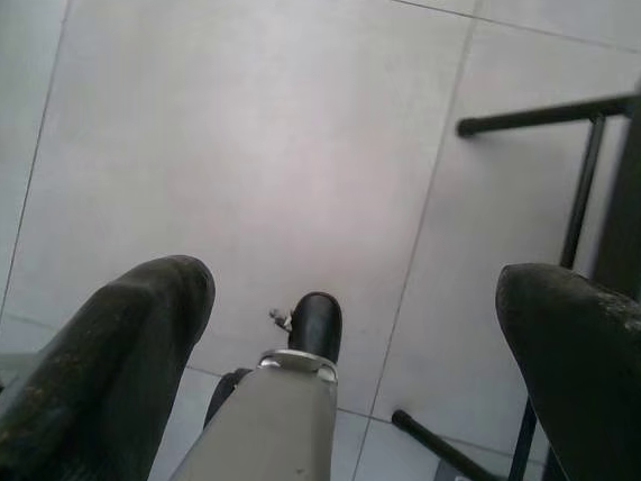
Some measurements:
| spatial distance the surface at x=465, y=391 to the surface at x=282, y=52 | 21.2 inches |
| the surface at x=282, y=52 depth | 24.9 inches |
| the surface at x=324, y=169 range from camera | 24.9 inches |
| lens-to-surface at x=589, y=346 distance | 2.8 inches |
| camera depth of the surface at x=412, y=153 | 24.8 inches |
